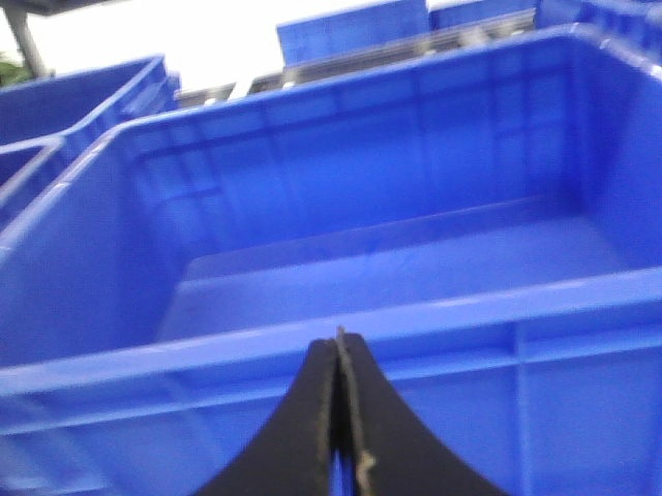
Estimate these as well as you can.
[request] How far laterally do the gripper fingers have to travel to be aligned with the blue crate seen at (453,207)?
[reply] Roughly 12.2 cm right for the blue crate seen at (453,207).
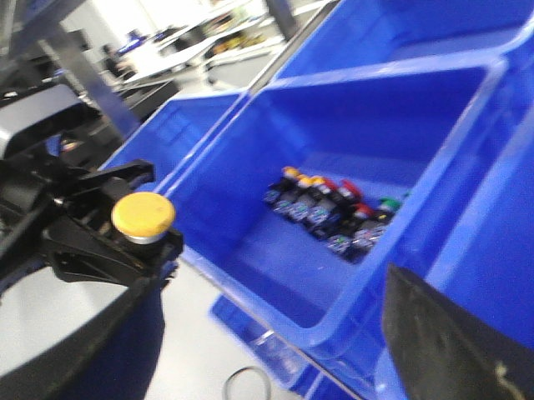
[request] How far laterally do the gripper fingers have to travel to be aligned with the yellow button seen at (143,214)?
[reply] Roughly 8.0 cm left for the yellow button seen at (143,214).
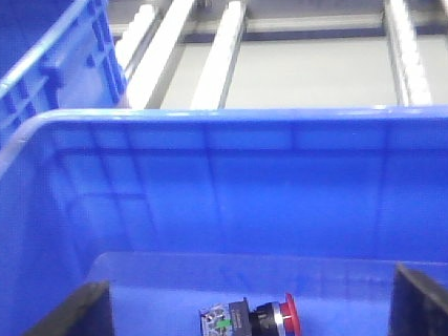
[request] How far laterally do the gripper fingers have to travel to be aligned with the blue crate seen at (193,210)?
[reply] Roughly 4.3 cm left for the blue crate seen at (193,210).
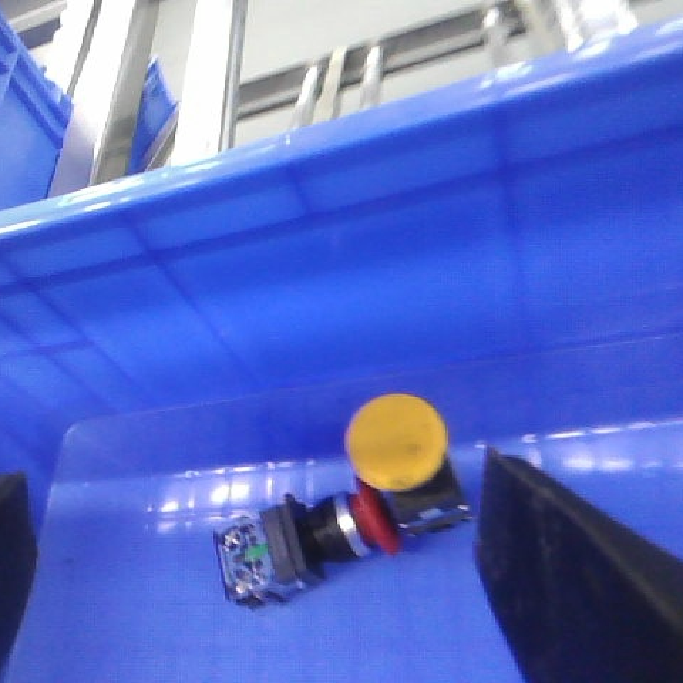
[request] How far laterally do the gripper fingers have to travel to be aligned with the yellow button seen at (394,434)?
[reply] Roughly 5.6 cm right for the yellow button seen at (394,434).
